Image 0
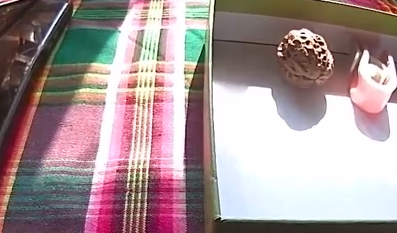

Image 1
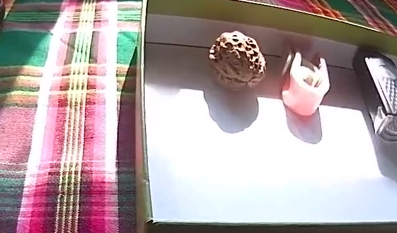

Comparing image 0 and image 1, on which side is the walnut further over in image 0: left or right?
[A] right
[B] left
[A]
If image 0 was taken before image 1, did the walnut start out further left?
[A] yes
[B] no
[B]
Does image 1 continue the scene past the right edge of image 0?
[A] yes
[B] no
[A]
